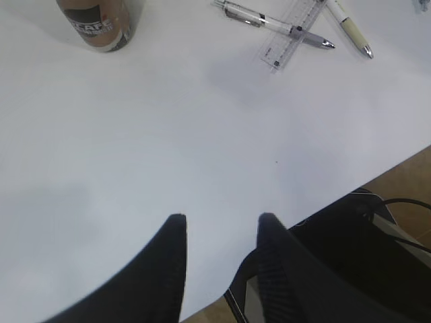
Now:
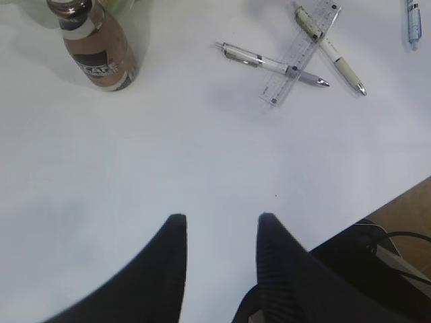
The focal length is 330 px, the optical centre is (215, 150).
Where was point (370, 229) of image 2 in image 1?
[367, 198]
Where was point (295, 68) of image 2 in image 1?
[299, 28]
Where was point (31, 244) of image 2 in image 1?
[29, 208]
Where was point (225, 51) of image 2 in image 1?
[226, 9]
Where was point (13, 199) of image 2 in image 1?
[9, 163]
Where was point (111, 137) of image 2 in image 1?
[107, 101]
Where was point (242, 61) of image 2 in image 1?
[244, 21]
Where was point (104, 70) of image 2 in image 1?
[98, 28]
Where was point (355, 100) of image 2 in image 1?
[361, 64]
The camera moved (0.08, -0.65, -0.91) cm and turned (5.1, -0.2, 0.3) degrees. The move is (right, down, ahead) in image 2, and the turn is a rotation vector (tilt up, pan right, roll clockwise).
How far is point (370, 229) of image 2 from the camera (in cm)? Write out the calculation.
Same point in image 1: (367, 198)
Lens distortion: small
Corrected for the turn = (367, 198) rotated by (-5.1, 0.2, -0.3) degrees = (371, 228)
Disparity in x = 371 - 370 = 1 px, too small to triangulate
Depth ~ 97.4 cm
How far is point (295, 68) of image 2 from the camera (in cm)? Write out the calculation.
Same point in image 1: (299, 28)
Lens distortion: small
Corrected for the turn = (299, 28) rotated by (-5.1, 0.2, -0.3) degrees = (297, 60)
Disparity in y = 60 - 68 = -8 px, too small to triangulate
Depth ~ 40.4 cm
